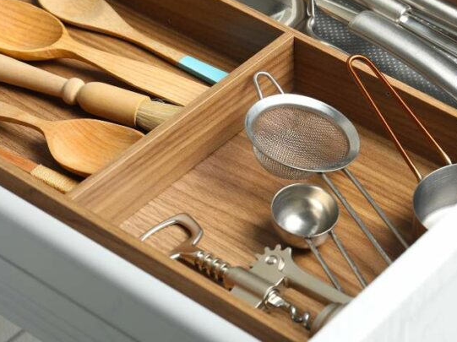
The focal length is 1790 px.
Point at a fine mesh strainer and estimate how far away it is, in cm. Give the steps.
Pixel: (308, 146)
Edge pixels: (253, 78), (405, 246)
Apparent span = sqrt((405 - 253)^2 + (246 - 78)^2) = 227 px
Physical span ≈ 14.7 cm
Depth = focal length * physical span / apparent span = 1790 * 14.7 / 227 = 115.9 cm
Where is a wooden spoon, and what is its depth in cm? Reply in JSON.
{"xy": [114, 24], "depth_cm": 125.3}
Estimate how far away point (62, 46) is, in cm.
121.5
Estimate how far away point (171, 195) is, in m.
1.160
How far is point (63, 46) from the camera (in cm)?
121.5
